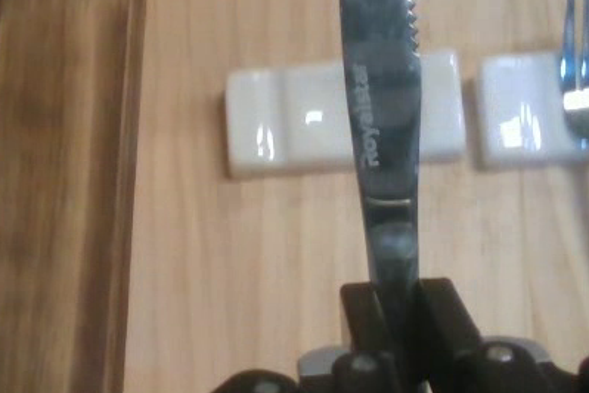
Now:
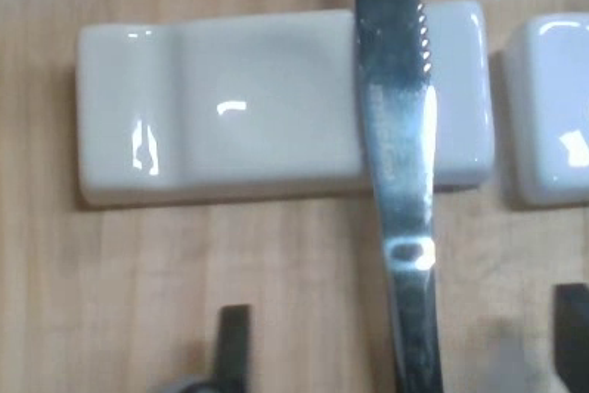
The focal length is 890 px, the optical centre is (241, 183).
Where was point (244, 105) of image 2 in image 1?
[320, 116]
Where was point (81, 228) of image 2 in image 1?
[229, 190]
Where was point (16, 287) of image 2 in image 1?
[194, 224]
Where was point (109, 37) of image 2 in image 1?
[243, 78]
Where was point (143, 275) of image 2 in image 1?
[265, 216]
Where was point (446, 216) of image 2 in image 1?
[437, 178]
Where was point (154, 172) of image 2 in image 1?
[270, 157]
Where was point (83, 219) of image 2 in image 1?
[230, 185]
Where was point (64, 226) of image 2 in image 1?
[219, 190]
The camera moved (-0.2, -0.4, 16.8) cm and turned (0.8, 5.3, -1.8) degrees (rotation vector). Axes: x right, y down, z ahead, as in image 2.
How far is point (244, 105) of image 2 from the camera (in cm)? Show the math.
In image 1: (320, 116)
Lens distortion: small
Without the rotation = (320, 116) rotated by (-0.8, -5.3, 1.8) degrees = (239, 130)
Parallax in y = 130 - 105 = 25 px
Pixels from centre = 130 - 183 = -53 px
Depth = (focal length * move down - pixels from centre * move ahead) / parallax = (890 * (-0.4) - (-53) * 16.8) / 25 = (-356 - (-890.4)) / 25 = 534.4 / 25 = 21.4 cm
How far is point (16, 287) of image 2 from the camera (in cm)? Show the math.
In image 1: (194, 224)
Lens distortion: small
Without the rotation = (194, 224) rotated by (-0.8, -5.3, 1.8) degrees = (109, 234)
Parallax in x = 109 - 16 = 93 px
Pixels from centre = 109 - 241 = -132 px
Depth = (focal length * move right - pixels from centre * move ahead) / parallax = (890 * (-0.2) - (-132) * 16.8) / 93 = (-178 - (-2217.6)) / 93 = 2039.6 / 93 = 21.9 cm
